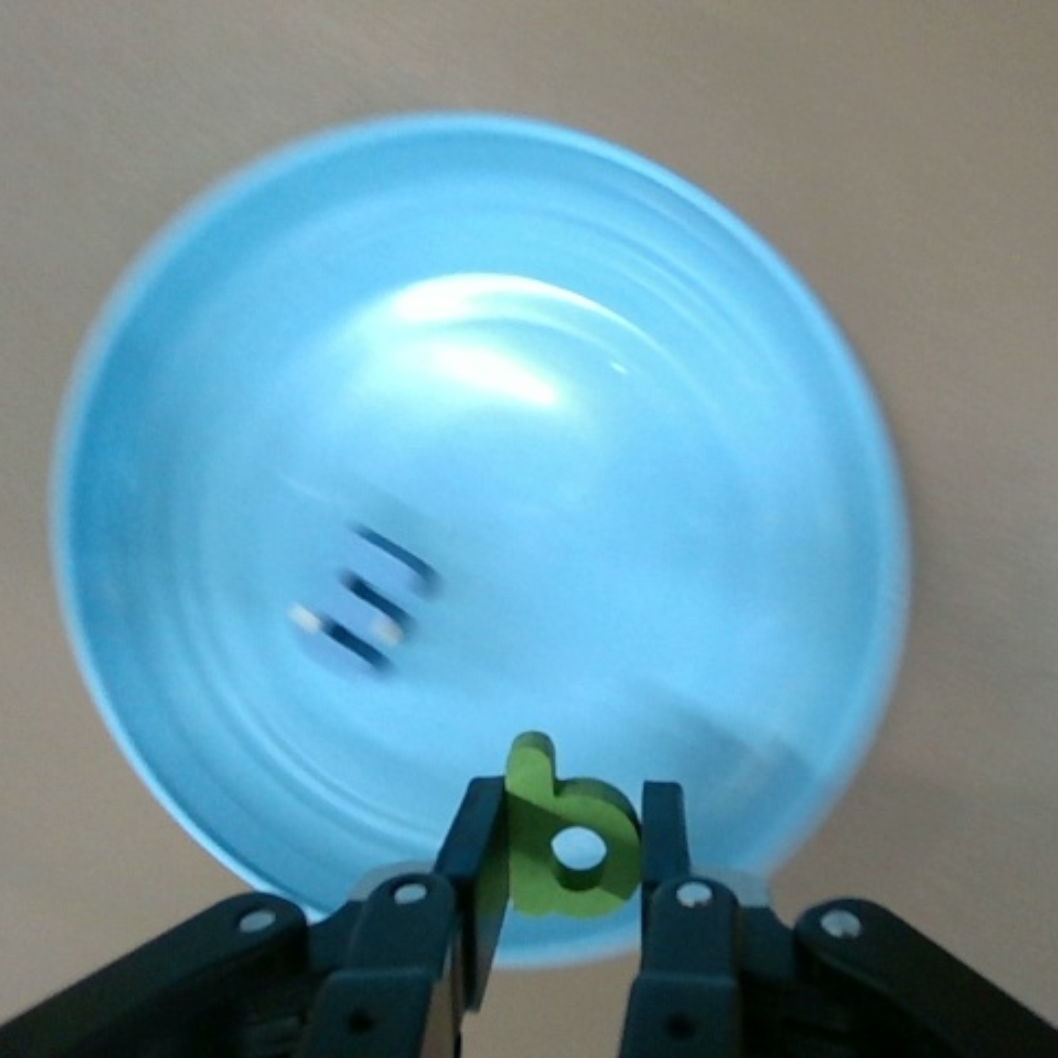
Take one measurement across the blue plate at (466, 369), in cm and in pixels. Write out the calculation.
Real size ≈ 19.8 cm
Opposite edges: (56, 545), (894, 465)
Size in the image = sqrt((894 - 56)^2 + (545 - 465)^2) = 842 px
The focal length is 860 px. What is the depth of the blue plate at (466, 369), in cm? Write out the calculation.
Distance from the camera = focal length * real size / size in the image = 860 * 19.8 / 842 = 20.2 cm
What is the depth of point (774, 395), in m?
0.196
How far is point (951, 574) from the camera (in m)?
0.213
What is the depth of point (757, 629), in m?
0.211
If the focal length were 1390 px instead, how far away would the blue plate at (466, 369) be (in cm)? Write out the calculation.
Distance from the camera = focal length * real size / size in the image = 1390 * 19.8 / 842 = 32.7 cm
